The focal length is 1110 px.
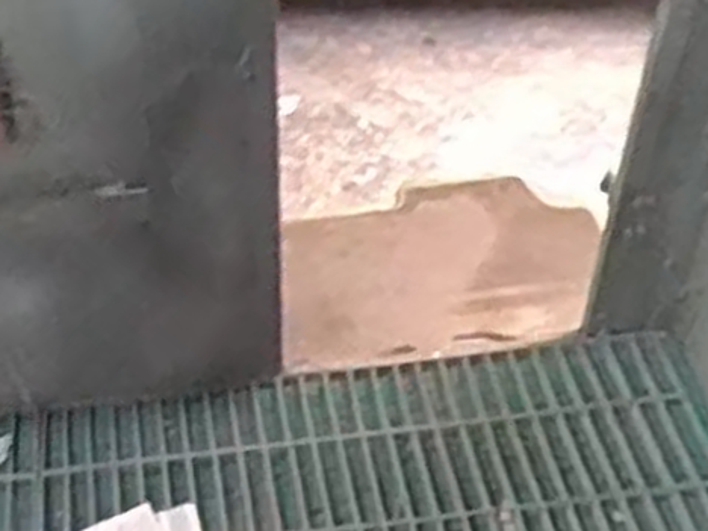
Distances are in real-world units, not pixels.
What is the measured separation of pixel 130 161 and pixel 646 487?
39.60 inches

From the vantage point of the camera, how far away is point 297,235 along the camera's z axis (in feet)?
9.55

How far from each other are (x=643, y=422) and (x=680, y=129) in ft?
1.69

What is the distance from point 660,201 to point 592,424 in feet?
1.32

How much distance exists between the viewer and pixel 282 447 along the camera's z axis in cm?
196.1

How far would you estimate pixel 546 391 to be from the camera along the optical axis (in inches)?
80.87

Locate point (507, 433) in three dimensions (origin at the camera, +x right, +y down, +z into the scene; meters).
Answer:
(0.267, 0.298, 1.993)

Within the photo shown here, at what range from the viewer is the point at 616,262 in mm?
2014

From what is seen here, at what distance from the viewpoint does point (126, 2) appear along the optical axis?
1.50m

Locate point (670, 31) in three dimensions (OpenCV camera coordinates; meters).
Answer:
(0.456, -0.340, 1.699)

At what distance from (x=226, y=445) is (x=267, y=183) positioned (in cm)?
50.0

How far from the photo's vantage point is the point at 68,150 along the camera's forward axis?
1.63 meters

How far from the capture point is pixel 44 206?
1.67 m

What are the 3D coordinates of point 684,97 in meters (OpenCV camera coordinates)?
(0.498, -0.254, 1.775)

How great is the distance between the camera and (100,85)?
5.192 feet

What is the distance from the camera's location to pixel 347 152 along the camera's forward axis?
298.0 centimetres
